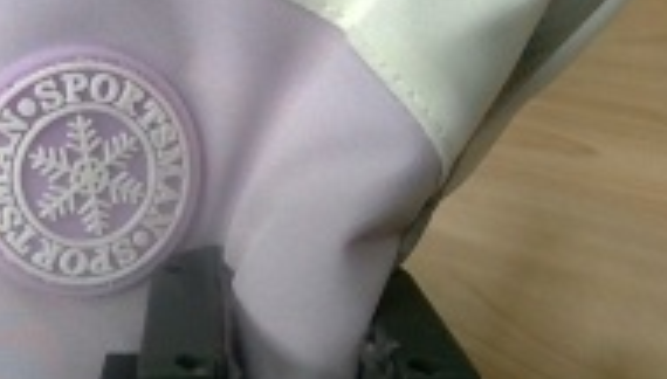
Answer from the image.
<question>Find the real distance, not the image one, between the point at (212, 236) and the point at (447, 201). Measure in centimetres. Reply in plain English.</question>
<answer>Measured point to point, the point at (212, 236) and the point at (447, 201) are 19.6 centimetres apart.</answer>
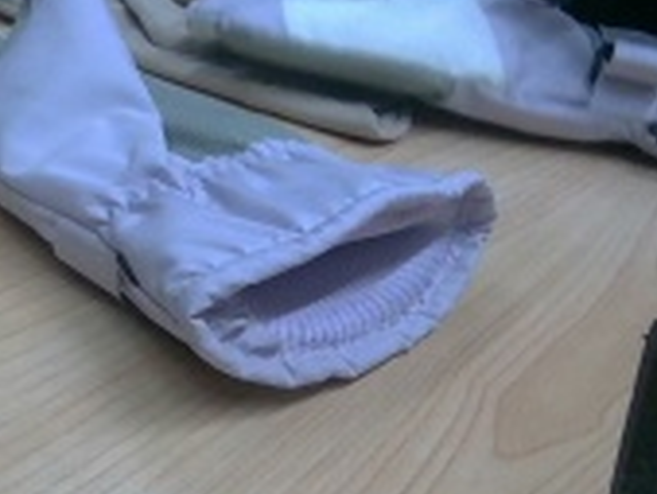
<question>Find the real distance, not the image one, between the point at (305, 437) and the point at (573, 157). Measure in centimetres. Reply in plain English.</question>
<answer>Measured point to point, the point at (305, 437) and the point at (573, 157) are 24.1 centimetres apart.</answer>
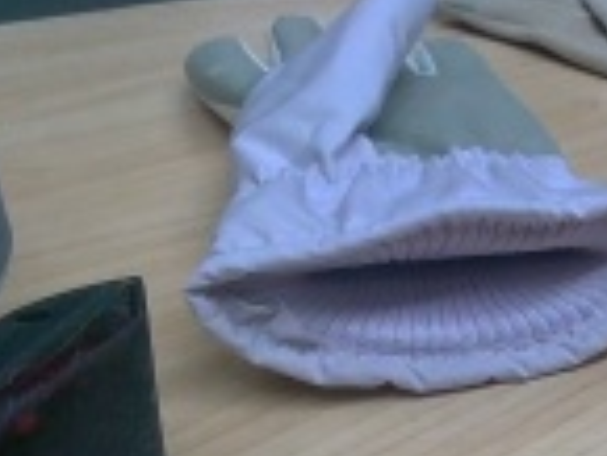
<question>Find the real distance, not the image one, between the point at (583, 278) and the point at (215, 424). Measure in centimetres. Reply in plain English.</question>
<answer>Measured point to point, the point at (583, 278) and the point at (215, 424) are 9.5 centimetres apart.</answer>
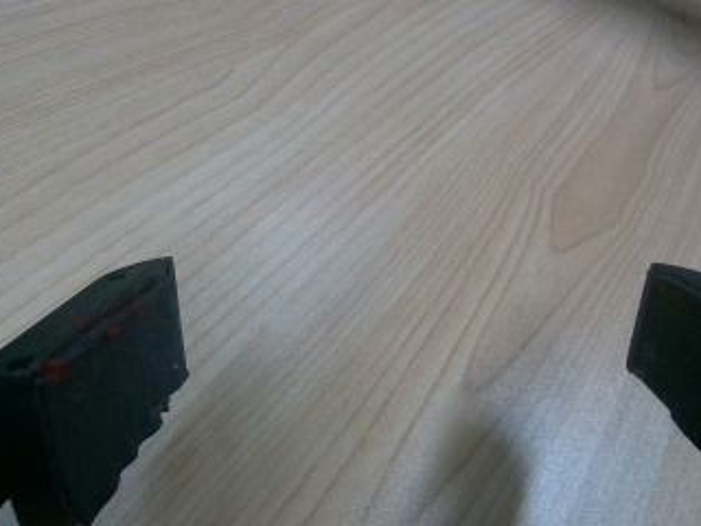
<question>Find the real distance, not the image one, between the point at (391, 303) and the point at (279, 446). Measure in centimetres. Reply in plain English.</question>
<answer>Measured point to point, the point at (391, 303) and the point at (279, 446) are 4.6 centimetres apart.</answer>
